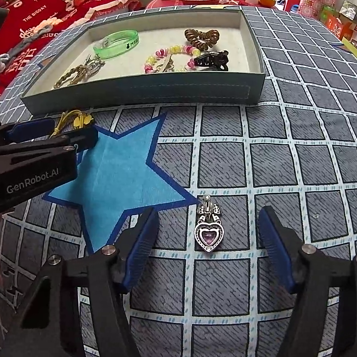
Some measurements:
Is the silver heart pendant at pixel (209, 231) or the blue star at pixel (123, 173) the nearer one?
A) the silver heart pendant
B) the blue star
=> A
